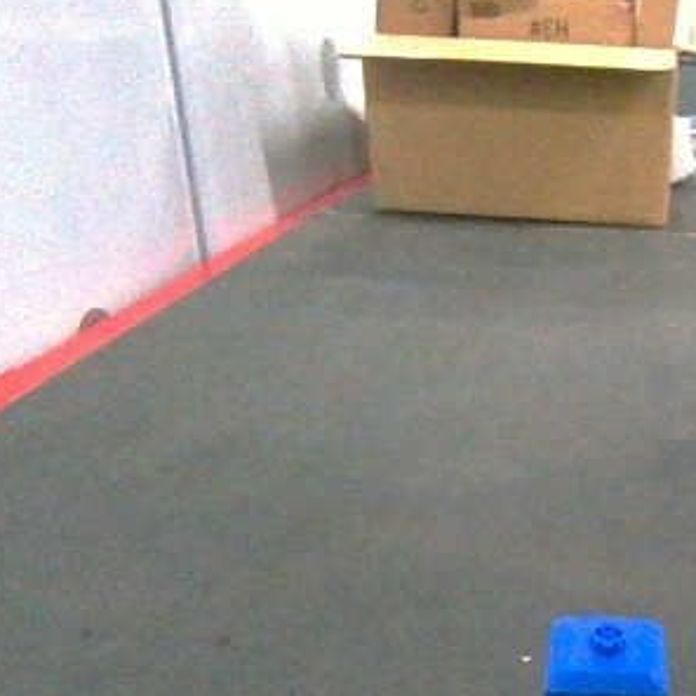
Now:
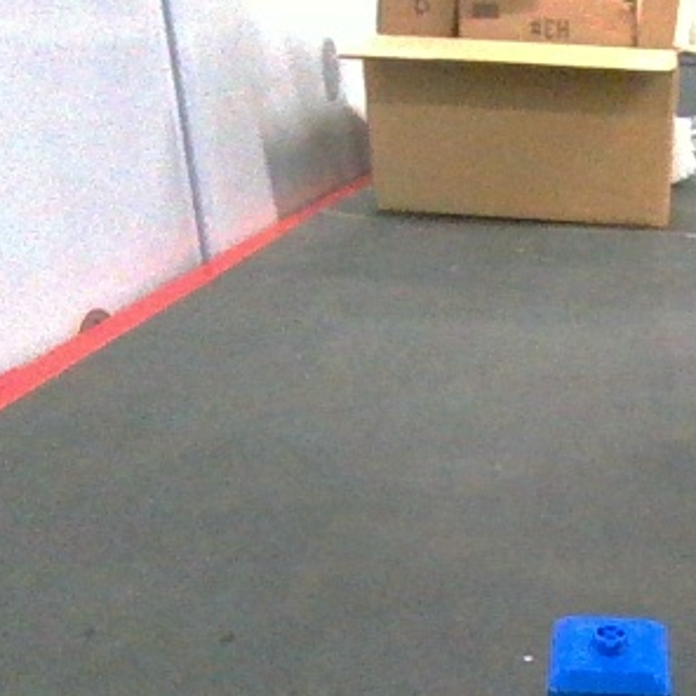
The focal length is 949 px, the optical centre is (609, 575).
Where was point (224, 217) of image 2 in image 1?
[223, 217]
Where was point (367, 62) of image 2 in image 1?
[367, 61]
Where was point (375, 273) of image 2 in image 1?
[373, 273]
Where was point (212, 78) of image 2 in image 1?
[211, 78]
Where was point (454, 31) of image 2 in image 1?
[454, 31]
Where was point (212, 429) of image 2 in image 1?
[211, 429]
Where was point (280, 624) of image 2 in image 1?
[278, 624]
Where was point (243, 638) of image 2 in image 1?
[241, 638]
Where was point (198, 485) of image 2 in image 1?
[196, 485]
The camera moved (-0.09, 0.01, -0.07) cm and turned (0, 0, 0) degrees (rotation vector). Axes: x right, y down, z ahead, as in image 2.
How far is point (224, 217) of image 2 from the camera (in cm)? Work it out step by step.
Match in image 1: (223, 217)
Lens distortion: small
Corrected for the turn = (223, 217) rotated by (0, 0, 0) degrees = (223, 217)
Shift in x = 223 - 224 = -1 px, too small to triangulate
Estimated depth: about 122.4 cm
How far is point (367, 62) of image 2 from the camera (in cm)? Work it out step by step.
Match in image 1: (367, 61)
Lens distortion: small
Corrected for the turn = (367, 61) rotated by (0, 0, 0) degrees = (367, 61)
Shift in y = 61 - 62 = -1 px, too small to triangulate
Estimated depth: about 134.8 cm
